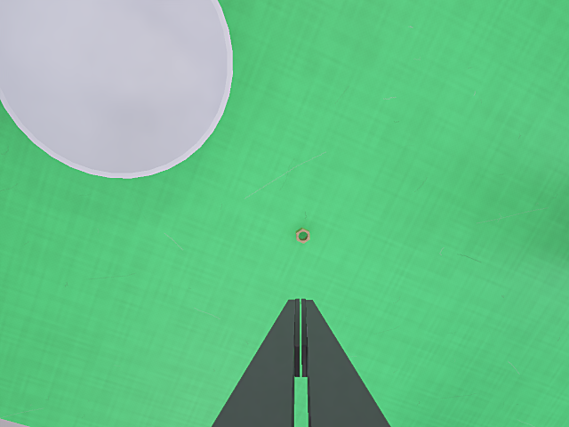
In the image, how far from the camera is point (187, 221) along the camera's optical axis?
0.852ft

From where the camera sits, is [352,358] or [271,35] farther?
[352,358]

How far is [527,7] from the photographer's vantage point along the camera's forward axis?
9.45 inches

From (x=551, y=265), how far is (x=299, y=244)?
20.1cm

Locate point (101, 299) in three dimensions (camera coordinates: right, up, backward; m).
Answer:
(-0.136, -0.064, -0.269)

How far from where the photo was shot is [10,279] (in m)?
0.262

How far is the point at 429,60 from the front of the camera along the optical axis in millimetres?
244

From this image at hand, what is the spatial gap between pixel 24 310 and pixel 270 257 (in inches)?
7.30

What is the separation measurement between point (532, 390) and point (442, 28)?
0.304 metres

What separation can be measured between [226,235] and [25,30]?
0.556 ft

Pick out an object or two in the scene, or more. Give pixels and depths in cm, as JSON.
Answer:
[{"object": "bowl", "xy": [116, 79], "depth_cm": 23.1}, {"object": "nut", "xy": [302, 239], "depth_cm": 26.5}]

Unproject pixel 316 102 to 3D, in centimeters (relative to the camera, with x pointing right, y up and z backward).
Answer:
(2.2, 7.5, -24.6)

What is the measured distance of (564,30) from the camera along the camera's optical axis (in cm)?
24.5

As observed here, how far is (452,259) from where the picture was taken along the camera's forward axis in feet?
0.916

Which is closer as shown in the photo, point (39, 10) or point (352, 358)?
point (39, 10)

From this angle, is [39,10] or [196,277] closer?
[39,10]

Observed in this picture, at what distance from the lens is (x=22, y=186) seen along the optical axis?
0.810ft

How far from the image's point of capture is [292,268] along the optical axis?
273mm
